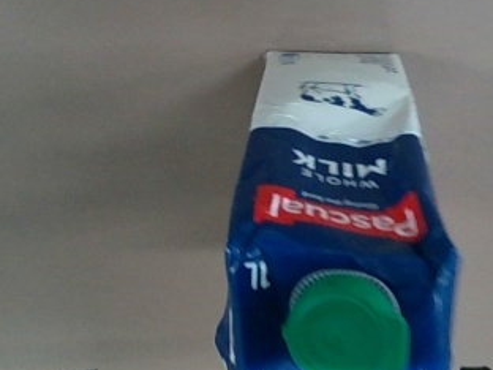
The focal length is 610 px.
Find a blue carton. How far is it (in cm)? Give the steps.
Pixel: (340, 288)
Opposite edges: (227, 249), (457, 255)
Apparent size = √((457 - 227)² + (255 - 249)²) = 230 px
Physical size ≈ 7.0 cm
Distance = focal length · physical size / apparent size = 610 · 7.0 / 230 = 18.6 cm
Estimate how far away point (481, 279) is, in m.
0.412
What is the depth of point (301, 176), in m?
0.217
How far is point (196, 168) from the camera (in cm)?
37.4
